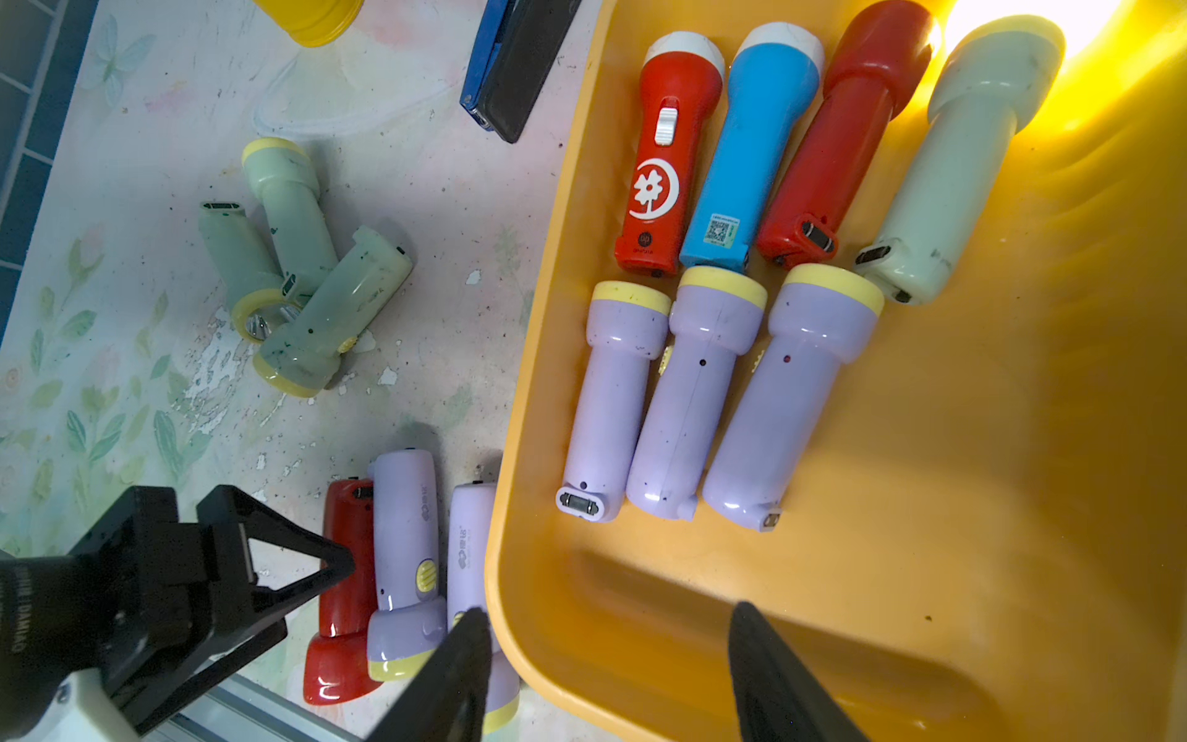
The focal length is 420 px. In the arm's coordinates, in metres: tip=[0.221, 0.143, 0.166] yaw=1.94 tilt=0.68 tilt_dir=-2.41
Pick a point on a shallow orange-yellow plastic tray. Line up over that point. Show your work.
Shallow orange-yellow plastic tray: at (966, 573)
Spot straight below the gripper: (674, 524)
Error right in the image: about 0.140 m
Error up in the image: about -0.015 m
Image right, in the arm's axes = (cos(yaw), sin(yaw)) = (cos(1.94), sin(1.94)) = (-0.361, 0.933)
Image up, in the arm's axes = (-sin(yaw), cos(yaw)) = (-0.933, -0.361)
Move = error right * image right + error up * image up = 0.140 * (-0.361, 0.933) + (-0.015) * (-0.933, -0.361) = (-0.037, 0.136) m
New position = tip + move = (0.221, 0.143) + (-0.037, 0.136) = (0.184, 0.279) m
Distance to move = sqrt((-0.037)^2 + 0.136^2) = 0.141 m
Lined up already (within 0.02 m)? 0.141 >= 0.02, so no
